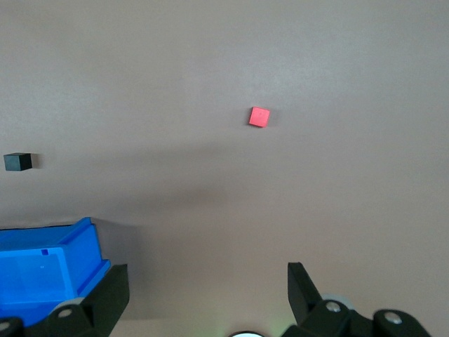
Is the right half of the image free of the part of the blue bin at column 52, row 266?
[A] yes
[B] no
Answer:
[A] yes
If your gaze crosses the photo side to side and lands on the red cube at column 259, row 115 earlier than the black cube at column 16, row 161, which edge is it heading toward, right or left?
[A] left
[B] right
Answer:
[A] left
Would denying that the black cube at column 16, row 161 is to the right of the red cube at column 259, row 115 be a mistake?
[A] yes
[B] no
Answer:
[B] no
